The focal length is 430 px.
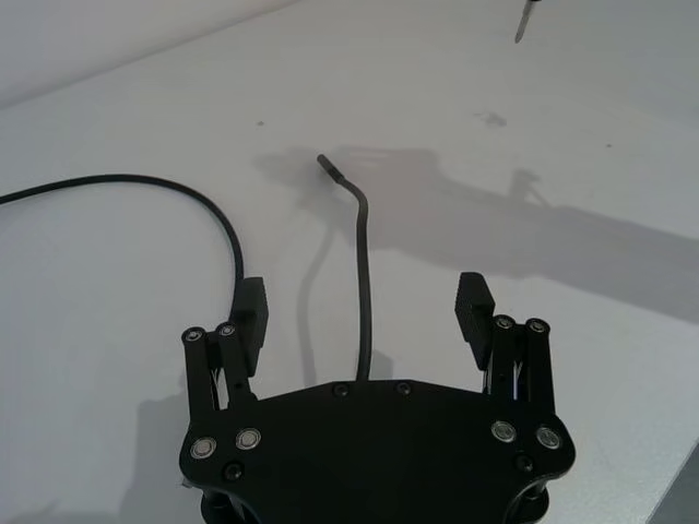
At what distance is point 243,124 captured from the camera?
371mm

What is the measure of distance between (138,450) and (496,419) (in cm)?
18.9

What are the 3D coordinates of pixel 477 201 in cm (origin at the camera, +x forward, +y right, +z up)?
(32.2, 9.5, 4.1)

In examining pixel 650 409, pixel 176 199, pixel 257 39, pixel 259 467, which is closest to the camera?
pixel 259 467

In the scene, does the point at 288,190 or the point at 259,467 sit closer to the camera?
the point at 259,467

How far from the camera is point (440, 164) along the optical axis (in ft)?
1.135

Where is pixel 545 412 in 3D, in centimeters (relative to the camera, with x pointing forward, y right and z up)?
(10.6, 4.8, -3.9)

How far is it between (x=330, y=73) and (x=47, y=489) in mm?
387

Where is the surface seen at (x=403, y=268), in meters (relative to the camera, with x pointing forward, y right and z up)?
(0.286, 0.035, -0.008)

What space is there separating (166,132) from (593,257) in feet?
1.141

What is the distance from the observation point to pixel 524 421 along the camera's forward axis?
4.08 inches

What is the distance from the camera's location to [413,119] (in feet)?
1.245

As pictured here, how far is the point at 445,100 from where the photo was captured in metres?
0.398

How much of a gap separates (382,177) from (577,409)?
203 mm

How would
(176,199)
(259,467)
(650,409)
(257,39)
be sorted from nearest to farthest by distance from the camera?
(259,467) → (650,409) → (176,199) → (257,39)

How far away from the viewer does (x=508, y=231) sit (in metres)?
0.306

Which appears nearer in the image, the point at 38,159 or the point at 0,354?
the point at 0,354

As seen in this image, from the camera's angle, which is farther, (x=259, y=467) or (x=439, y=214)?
(x=439, y=214)

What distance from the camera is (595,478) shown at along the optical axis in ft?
0.695

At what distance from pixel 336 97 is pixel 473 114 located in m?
0.125

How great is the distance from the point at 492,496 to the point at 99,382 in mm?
226

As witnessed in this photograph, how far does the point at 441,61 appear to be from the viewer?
440 millimetres

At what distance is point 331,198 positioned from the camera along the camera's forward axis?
32.3cm
